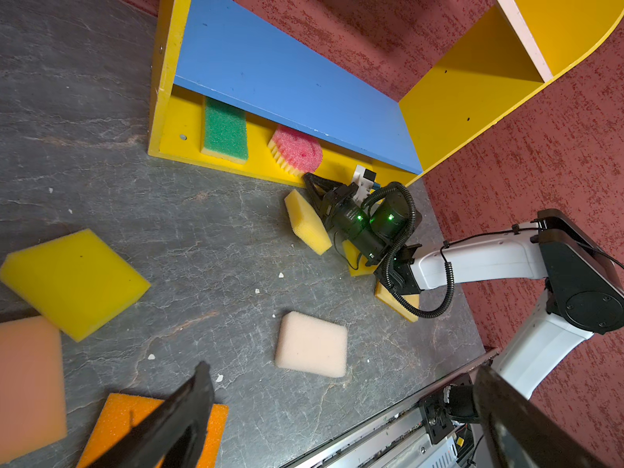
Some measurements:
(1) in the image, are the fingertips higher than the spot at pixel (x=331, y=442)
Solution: yes
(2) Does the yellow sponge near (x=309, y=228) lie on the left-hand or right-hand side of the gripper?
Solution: left
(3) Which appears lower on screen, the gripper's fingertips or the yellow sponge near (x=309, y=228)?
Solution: the gripper's fingertips
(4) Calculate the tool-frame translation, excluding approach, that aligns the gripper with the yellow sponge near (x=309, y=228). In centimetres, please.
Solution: 5.1 to the left / 9.5 down
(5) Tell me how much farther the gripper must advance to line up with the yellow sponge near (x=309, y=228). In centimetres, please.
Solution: 31.8
